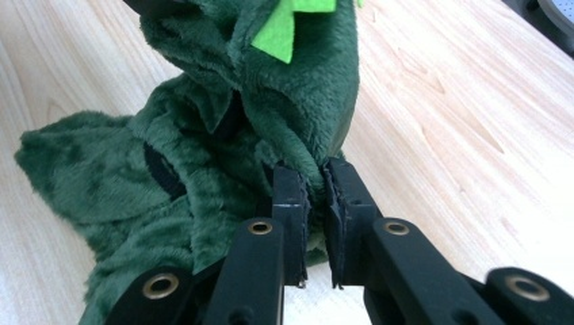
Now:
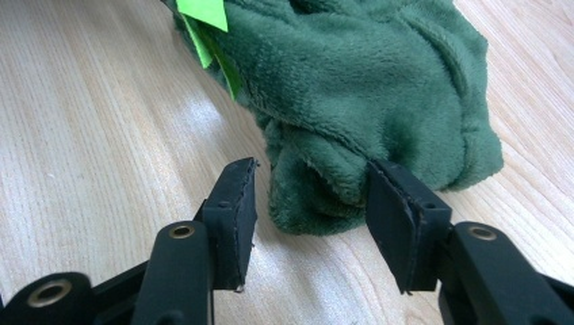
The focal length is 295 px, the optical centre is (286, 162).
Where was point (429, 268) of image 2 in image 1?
on the gripper
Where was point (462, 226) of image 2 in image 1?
on the gripper
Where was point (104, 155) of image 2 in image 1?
out of view
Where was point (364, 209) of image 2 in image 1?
on the gripper
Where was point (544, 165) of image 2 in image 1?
hidden
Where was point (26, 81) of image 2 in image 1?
out of view
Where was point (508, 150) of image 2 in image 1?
hidden
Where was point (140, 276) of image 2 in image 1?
on the gripper
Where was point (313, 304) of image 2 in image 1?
out of view
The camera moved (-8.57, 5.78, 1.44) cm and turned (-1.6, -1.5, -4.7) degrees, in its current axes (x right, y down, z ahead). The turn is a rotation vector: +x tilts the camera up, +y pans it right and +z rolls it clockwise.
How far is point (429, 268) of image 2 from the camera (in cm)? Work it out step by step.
In image 1: it moves with the camera, so can't triangulate
Depth: about 7.2 cm
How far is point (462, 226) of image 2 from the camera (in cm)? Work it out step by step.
In image 1: it moves with the camera, so can't triangulate
Depth: about 6.7 cm
